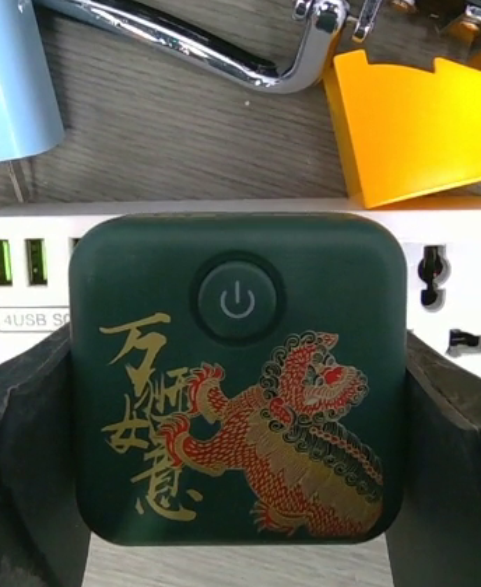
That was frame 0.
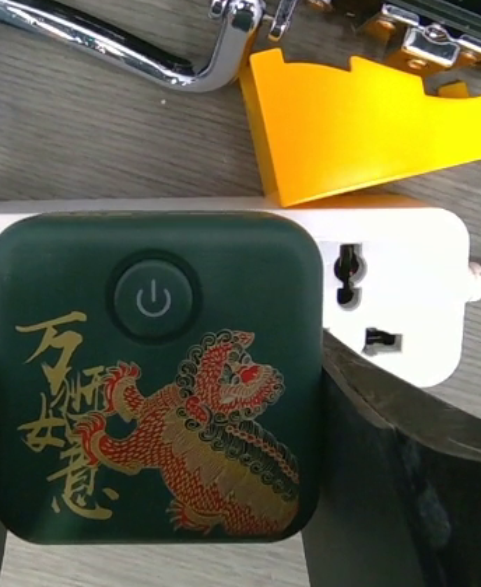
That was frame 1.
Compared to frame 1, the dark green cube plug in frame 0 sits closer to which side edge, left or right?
right
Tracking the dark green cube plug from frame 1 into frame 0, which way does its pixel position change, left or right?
right
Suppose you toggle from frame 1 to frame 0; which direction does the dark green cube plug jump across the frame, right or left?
right
